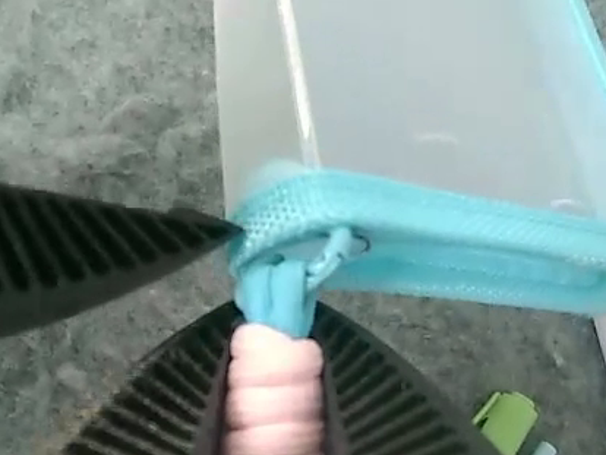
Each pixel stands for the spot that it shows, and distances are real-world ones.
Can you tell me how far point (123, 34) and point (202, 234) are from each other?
0.136 metres

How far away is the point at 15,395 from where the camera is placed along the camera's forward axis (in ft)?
0.660

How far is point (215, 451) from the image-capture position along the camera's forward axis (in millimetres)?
105

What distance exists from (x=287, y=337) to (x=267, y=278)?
11 mm

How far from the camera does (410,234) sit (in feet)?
0.425

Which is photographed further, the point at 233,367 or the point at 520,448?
the point at 520,448

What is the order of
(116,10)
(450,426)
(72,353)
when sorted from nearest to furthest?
(450,426), (72,353), (116,10)

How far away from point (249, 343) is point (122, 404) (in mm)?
24

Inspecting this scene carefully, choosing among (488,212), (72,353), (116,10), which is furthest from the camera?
(116,10)

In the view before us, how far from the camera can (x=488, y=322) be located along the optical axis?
0.216 m

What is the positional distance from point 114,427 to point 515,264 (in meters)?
0.099

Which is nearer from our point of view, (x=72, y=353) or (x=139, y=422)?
(x=139, y=422)

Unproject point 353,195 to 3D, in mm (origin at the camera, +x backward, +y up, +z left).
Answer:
(-124, 6, -10)

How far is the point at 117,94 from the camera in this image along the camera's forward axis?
227 millimetres

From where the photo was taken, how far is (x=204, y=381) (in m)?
0.108

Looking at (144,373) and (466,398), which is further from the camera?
(466,398)

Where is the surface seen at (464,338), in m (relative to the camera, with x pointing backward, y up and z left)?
(-0.215, -0.036, -0.053)

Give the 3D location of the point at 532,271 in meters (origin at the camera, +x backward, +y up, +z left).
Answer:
(-0.161, -0.011, -0.056)

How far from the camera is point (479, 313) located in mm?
217

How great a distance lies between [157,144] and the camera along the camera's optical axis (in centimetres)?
22.3

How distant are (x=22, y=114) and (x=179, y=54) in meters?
0.056

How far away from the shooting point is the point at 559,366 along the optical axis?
0.215 metres

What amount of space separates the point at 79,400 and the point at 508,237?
136 millimetres
